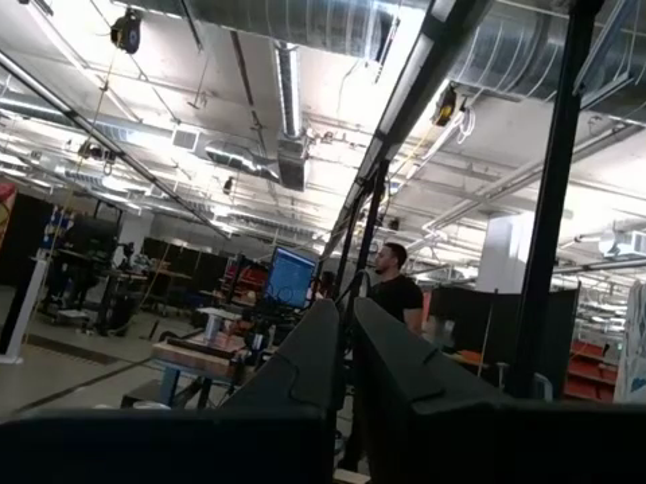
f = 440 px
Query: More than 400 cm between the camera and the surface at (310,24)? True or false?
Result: False
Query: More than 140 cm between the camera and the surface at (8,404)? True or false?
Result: True
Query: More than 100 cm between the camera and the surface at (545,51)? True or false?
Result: True
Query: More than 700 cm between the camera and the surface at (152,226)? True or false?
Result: False
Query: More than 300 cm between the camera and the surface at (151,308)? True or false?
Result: True
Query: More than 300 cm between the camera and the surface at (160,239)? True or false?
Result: True
